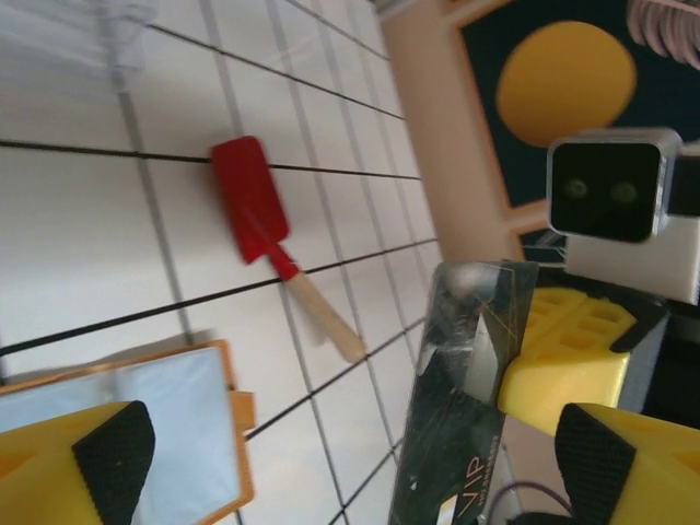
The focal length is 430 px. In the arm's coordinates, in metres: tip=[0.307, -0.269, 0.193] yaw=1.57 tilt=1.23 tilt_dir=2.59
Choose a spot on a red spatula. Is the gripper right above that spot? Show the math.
Red spatula: at (252, 199)
Where the gripper would land: (1, 450)
Gap right in the image ≈ 0.106 m
Gap up in the image ≈ 0.186 m
Image right, in the arm's axes = (cos(yaw), sin(yaw)) = (cos(1.57), sin(1.57)) = (0.001, 1.000)
Image up, in the arm's axes = (-sin(yaw), cos(yaw)) = (-1.000, 0.001)
Move = gap right × image right + gap up × image up = 0.106 × (0.001, 1.000) + 0.186 × (-1.000, 0.001) = (-0.186, 0.106) m
Target = tip + move = (0.307, -0.269) + (-0.186, 0.106) = (0.121, -0.163) m
Distance to move = √((-0.186)² + 0.106²) = 0.214 m
Lined up (within 0.02 m)? 0.214 ≥ 0.02, so no
